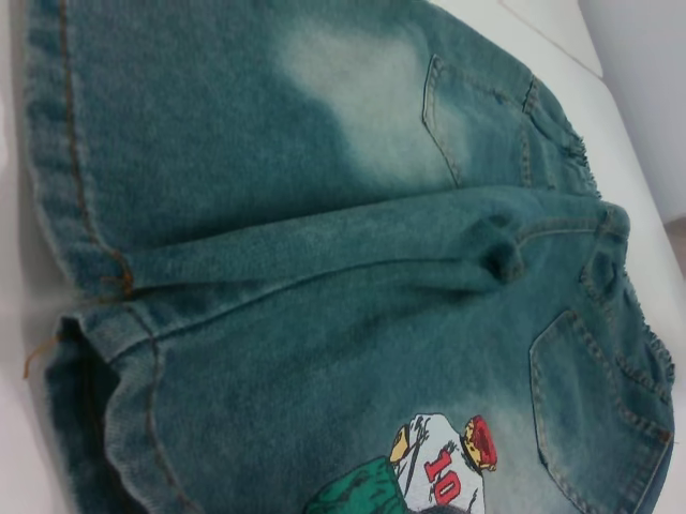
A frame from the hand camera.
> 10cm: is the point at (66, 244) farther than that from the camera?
Yes.
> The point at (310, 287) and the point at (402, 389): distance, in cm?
6.9cm.
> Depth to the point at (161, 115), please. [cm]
22.7cm.
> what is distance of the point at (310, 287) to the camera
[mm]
237mm.
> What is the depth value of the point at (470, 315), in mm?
329mm.
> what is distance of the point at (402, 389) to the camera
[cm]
27.5cm.
